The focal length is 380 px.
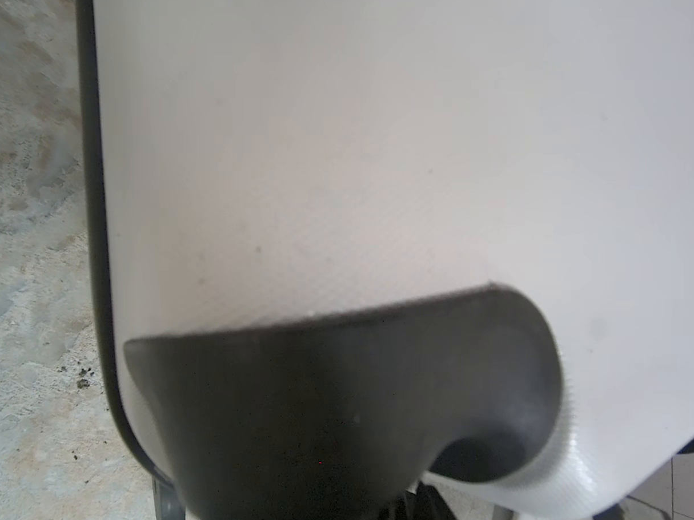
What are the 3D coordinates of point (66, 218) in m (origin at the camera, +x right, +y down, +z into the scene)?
(-0.164, -0.022, 0.215)

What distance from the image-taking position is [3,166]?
0.661 feet

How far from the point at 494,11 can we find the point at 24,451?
0.906 feet

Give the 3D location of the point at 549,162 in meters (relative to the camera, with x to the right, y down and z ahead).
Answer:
(0.041, -0.019, 0.083)

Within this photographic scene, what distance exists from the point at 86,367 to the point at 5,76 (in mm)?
158

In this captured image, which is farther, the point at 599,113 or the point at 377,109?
the point at 599,113

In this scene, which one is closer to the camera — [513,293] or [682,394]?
[513,293]

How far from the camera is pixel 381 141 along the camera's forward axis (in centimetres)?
6.2

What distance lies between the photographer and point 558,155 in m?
0.085

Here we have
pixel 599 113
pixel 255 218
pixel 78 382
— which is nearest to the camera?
pixel 255 218

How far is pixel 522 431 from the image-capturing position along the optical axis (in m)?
0.074

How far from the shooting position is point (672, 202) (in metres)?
0.118

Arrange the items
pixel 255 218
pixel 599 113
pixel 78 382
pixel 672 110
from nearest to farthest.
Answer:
pixel 255 218
pixel 599 113
pixel 672 110
pixel 78 382

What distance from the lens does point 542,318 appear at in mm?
75

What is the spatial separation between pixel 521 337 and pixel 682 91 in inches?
4.61

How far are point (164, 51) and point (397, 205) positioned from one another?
0.146 feet

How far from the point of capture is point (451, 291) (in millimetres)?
63

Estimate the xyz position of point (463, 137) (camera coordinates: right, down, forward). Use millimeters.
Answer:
(20, -20, 70)

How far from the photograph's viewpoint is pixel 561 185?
0.084 m

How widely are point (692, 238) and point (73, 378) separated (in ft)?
0.937

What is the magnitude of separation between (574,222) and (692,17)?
11.6cm

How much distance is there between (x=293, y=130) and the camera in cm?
5.8

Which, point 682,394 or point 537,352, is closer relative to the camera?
point 537,352
